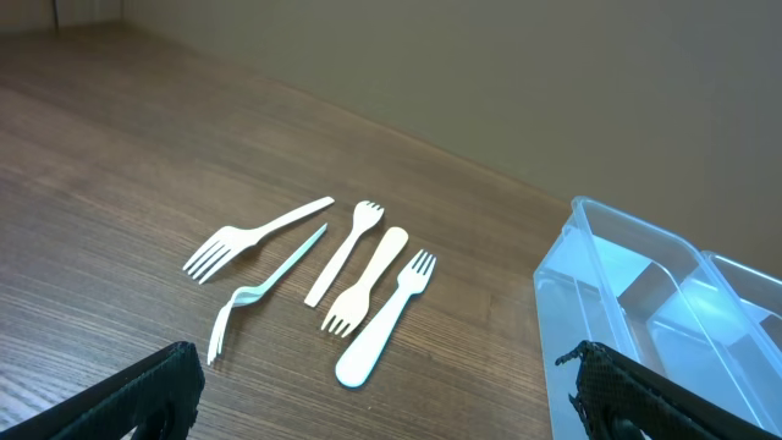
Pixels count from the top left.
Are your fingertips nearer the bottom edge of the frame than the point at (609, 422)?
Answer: no
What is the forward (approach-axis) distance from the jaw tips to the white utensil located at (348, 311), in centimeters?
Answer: 17.6
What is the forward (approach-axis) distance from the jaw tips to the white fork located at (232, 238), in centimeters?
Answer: 20.6
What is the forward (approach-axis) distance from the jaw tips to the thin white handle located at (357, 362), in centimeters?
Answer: 13.5
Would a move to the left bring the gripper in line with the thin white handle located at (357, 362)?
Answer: yes
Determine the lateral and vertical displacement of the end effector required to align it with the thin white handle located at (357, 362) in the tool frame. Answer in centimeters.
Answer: left 2.4; down 13.9
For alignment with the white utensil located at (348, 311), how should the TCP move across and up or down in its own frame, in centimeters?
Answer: left 3.3; down 12.7
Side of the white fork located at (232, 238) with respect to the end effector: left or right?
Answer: left
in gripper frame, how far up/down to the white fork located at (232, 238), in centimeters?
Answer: down 7.9
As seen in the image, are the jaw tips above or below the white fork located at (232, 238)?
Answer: below
